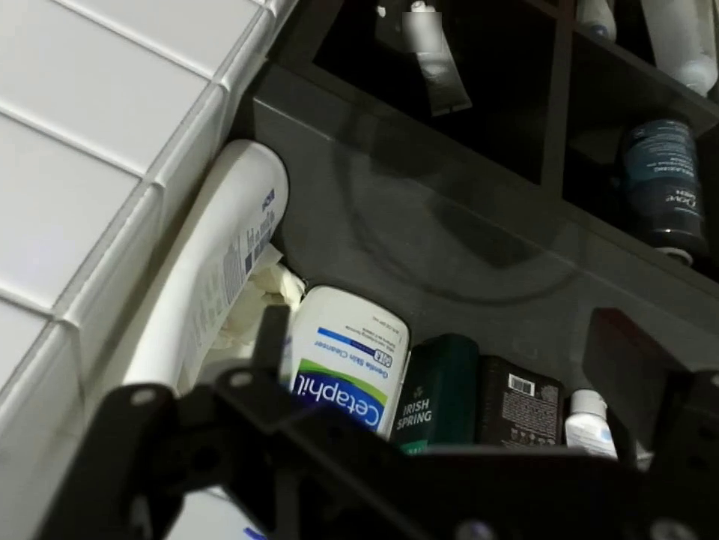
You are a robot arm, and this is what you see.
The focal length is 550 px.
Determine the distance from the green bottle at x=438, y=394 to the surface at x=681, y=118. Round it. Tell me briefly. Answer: Around 16 inches.
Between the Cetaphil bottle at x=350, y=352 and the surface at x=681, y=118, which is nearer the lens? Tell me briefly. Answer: It's the Cetaphil bottle at x=350, y=352.
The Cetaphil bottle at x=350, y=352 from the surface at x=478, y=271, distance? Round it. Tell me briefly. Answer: I'd say 5 inches.
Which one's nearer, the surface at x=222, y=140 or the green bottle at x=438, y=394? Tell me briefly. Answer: The surface at x=222, y=140.
